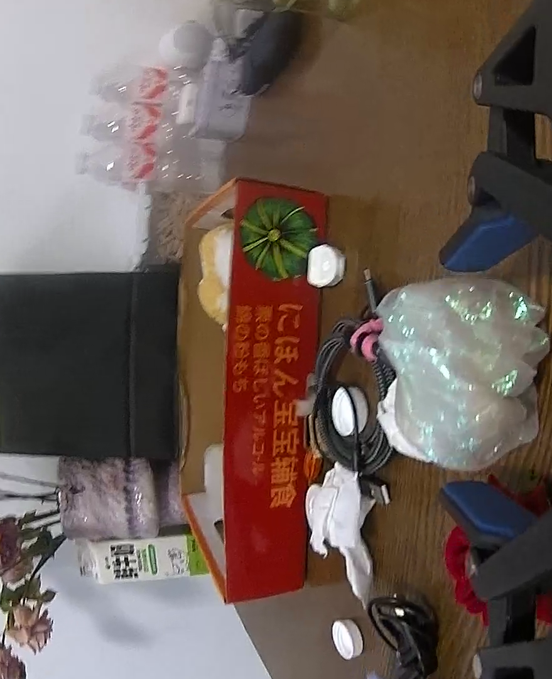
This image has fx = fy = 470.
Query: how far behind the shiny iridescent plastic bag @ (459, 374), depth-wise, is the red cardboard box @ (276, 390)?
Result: 7.7 in
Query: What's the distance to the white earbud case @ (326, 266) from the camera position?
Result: 12.3 in
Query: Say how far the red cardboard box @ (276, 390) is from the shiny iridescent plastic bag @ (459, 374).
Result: 8.0 in
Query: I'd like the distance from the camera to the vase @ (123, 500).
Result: 24.0 in
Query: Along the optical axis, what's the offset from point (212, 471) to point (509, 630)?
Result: -17.1 in
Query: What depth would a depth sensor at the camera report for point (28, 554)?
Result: 22.5 in
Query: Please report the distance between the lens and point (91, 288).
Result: 22.1 in
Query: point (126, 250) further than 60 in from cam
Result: no
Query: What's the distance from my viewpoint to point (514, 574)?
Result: 2.6 in
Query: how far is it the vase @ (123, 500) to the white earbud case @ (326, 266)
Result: 18.7 in
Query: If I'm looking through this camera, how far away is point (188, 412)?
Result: 21.3 in
